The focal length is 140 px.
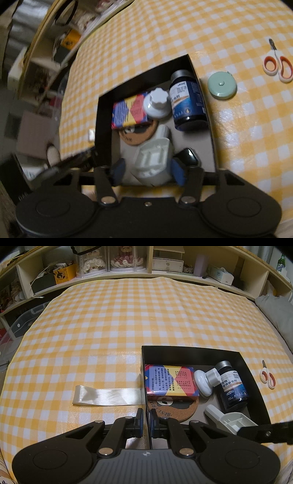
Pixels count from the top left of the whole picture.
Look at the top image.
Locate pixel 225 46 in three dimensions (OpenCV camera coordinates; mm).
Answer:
(148, -157, 203)

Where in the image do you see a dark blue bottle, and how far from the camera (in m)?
(186, 108), 0.175 m

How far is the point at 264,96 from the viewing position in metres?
0.153

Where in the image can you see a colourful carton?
(129,111)

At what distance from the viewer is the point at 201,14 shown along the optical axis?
0.237 metres

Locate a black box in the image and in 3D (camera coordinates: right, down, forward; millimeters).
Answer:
[104, 117], at (-93, -20, 270)

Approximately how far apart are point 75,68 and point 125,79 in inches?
14.82

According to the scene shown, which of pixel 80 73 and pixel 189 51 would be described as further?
pixel 80 73

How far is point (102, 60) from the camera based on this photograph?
1.351 ft

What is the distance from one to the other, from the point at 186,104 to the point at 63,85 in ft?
3.113

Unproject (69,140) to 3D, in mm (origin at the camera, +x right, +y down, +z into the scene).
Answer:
(-288, 48, 430)

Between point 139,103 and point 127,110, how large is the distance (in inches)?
1.18

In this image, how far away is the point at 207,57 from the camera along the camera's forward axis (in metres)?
0.223

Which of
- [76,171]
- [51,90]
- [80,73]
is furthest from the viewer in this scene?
[51,90]

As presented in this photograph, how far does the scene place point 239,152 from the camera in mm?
163

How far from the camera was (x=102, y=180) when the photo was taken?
0.073 metres

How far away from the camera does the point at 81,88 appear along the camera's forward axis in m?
0.448

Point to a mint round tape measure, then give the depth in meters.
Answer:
(221, 84), 0.191 meters

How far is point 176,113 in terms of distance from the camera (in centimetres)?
18.4

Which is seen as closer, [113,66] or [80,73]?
[113,66]

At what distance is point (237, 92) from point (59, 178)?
249 mm
